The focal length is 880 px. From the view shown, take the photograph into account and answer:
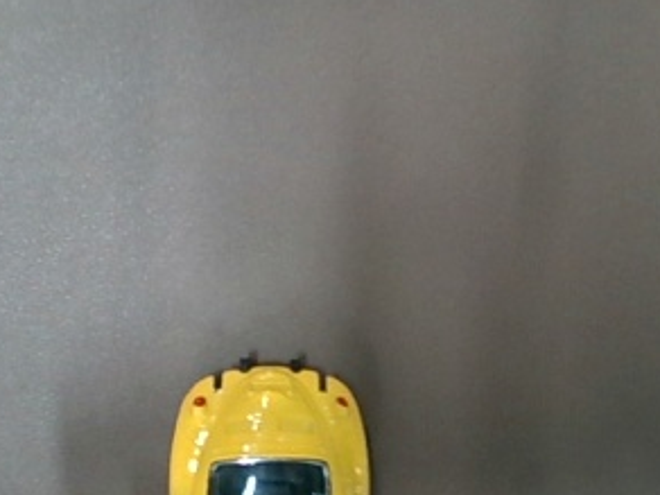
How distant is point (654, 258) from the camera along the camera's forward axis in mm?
212

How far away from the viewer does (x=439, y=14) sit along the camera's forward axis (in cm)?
20.5

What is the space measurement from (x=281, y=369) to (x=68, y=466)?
58 mm

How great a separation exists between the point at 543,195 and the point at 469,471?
6.9 cm

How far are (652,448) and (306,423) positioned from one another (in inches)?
3.49

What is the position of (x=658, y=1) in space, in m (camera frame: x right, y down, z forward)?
(0.075, -0.056, 0.208)

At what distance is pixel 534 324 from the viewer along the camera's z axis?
0.211 meters

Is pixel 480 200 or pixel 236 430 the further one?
pixel 480 200

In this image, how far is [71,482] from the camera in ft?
0.682

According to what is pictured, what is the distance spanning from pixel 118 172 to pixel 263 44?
44 millimetres

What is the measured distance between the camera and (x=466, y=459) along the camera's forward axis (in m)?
0.213

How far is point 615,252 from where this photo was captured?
0.693 feet

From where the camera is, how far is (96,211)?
0.668 ft

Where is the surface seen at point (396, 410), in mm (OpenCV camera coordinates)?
(16, 40, 212)

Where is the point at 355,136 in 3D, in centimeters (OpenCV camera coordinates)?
(0.6, -2.5, 20.6)

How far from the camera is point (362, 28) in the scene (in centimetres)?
20.4

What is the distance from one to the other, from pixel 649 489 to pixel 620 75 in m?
0.101

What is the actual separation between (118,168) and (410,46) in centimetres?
7.2

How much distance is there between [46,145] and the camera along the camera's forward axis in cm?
20.2
